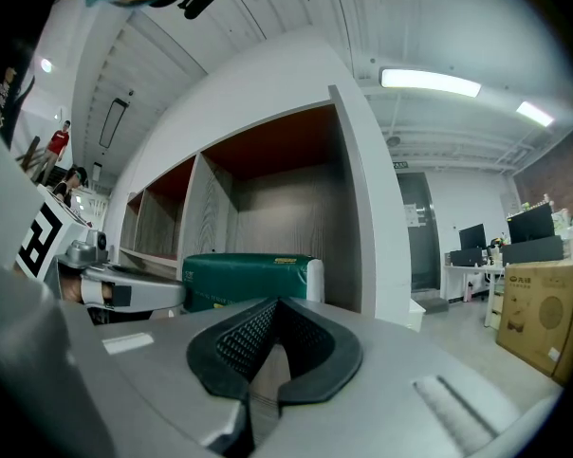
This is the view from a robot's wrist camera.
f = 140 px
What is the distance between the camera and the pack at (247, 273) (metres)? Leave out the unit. 0.121
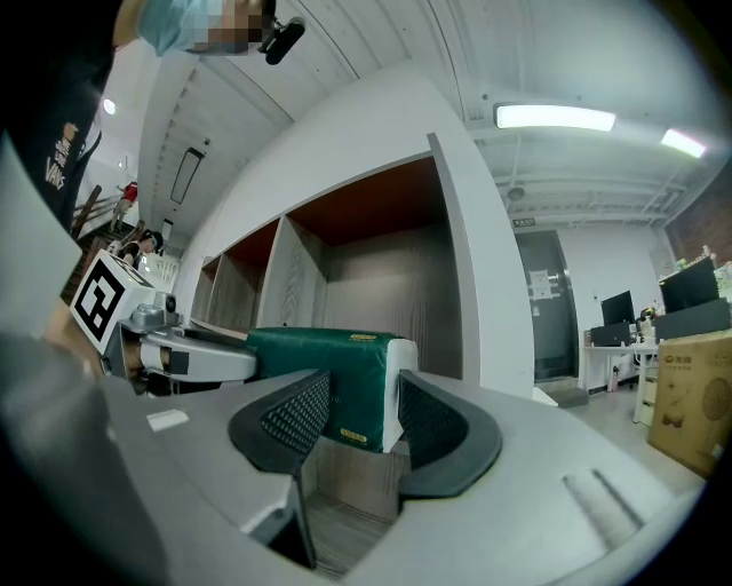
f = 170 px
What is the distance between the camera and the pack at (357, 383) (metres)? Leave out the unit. 0.103
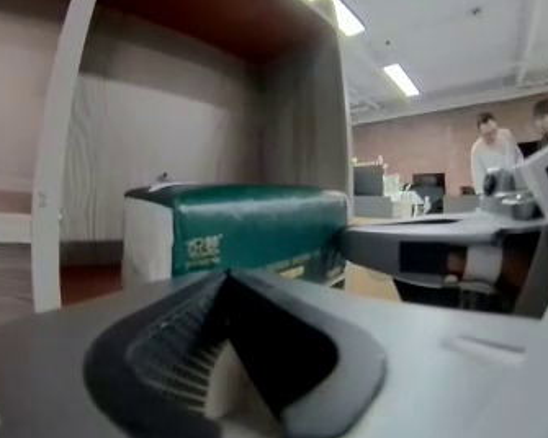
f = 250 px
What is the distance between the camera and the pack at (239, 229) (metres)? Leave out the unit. 0.126
